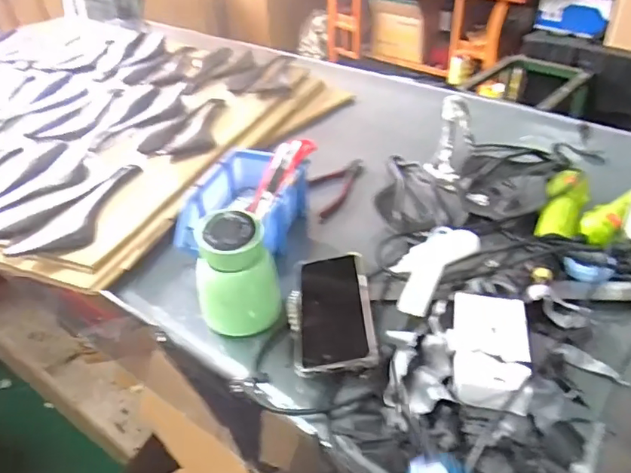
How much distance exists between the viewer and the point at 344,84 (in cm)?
115.0

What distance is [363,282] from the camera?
587 mm

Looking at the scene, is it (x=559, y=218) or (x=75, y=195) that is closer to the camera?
(x=559, y=218)

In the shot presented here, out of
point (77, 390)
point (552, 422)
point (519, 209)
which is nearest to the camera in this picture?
point (552, 422)

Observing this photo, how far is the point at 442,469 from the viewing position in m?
0.171

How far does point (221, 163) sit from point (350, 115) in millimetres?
397

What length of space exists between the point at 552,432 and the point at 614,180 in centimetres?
57.8

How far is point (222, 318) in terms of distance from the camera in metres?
0.562

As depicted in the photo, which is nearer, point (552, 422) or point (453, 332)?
point (552, 422)

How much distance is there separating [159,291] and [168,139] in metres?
0.323

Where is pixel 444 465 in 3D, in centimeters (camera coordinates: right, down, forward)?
(4.2, 7.5, 17.1)

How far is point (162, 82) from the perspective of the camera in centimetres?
111.9

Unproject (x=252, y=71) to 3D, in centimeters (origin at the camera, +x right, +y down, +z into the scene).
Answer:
(-13.3, -35.4, 113.0)

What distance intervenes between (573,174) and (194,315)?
534 mm

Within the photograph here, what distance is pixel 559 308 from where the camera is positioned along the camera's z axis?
22.42 inches

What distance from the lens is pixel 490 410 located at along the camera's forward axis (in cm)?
46.1

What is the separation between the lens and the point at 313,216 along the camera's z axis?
75.1cm

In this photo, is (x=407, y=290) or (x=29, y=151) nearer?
(x=407, y=290)

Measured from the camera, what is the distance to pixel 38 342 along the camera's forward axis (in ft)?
4.912

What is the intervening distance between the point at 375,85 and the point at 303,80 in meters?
0.169

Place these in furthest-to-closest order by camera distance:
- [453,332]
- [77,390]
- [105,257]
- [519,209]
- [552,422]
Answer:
[77,390] → [519,209] → [105,257] → [453,332] → [552,422]

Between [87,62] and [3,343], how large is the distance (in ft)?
2.960

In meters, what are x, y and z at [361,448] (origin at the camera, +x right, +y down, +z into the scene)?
(0.040, 0.184, 0.454)
